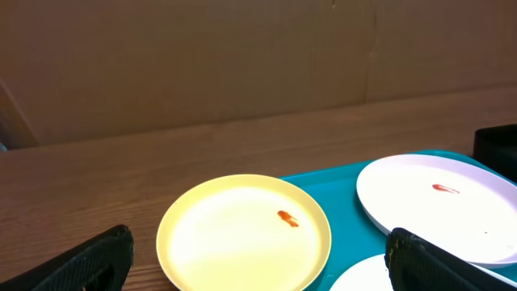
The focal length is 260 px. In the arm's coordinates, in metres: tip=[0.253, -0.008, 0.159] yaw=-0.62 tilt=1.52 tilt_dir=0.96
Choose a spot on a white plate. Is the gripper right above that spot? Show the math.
White plate: pixel (428, 194)
Spot straight below the gripper: below the image
Gap right in the image: about 0.207 m
Gap up in the image: about 0.198 m
Image right, in the arm's axes = (cos(yaw), sin(yaw)) = (cos(-0.62), sin(-0.62)) = (0.814, -0.581)
Image up, in the arm's axes = (-sin(yaw), cos(yaw)) = (0.581, 0.814)
Move = gap right * image right + gap up * image up = 0.207 * (0.814, -0.581) + 0.198 * (0.581, 0.814) = (0.284, 0.041) m
New position = tip + move = (0.253, -0.008) + (0.284, 0.041) = (0.537, 0.033) m
Distance to move = sqrt(0.284^2 + 0.041^2) = 0.287 m
Lined up (within 0.02 m)? 0.287 >= 0.02, so no
